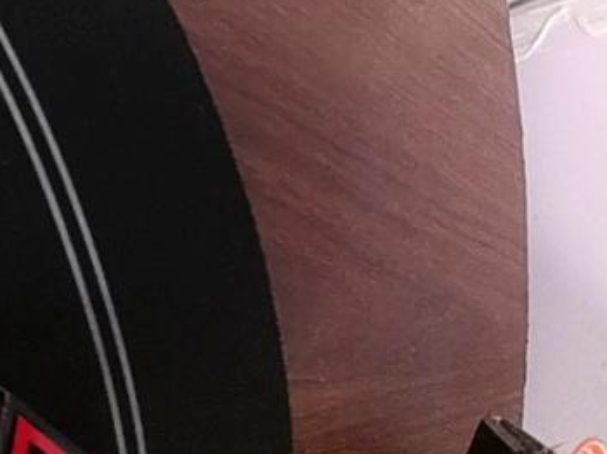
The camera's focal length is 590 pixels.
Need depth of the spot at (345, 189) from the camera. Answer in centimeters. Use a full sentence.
Along the camera's viewing axis, the spot at (345, 189) is 18.7 centimeters out.
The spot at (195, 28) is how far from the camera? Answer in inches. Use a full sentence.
Measured from the camera, the spot at (195, 28) is 5.8 inches away.
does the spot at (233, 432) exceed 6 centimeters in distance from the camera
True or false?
true
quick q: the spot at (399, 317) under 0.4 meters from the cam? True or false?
true
